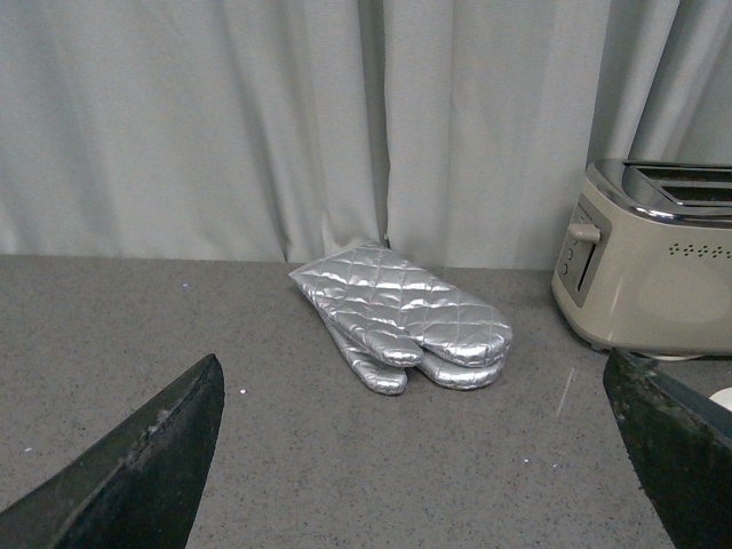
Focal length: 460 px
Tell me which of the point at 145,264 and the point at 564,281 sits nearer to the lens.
The point at 564,281 is the nearer one.

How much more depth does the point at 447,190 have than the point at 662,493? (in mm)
Approximately 548 mm.

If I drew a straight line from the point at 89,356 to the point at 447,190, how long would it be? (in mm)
486 mm

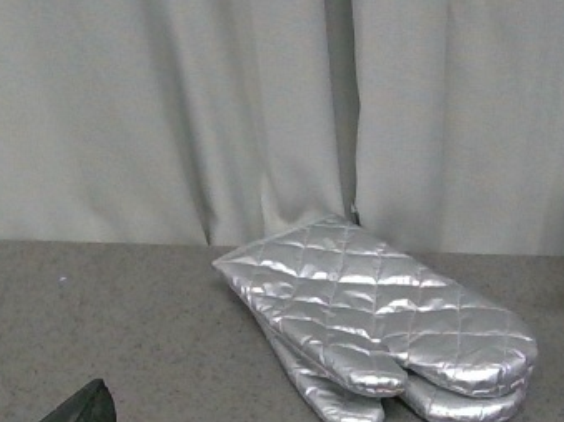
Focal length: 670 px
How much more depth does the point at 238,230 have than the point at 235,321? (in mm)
Approximately 115 mm.

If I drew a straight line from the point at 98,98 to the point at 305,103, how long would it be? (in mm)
189 mm

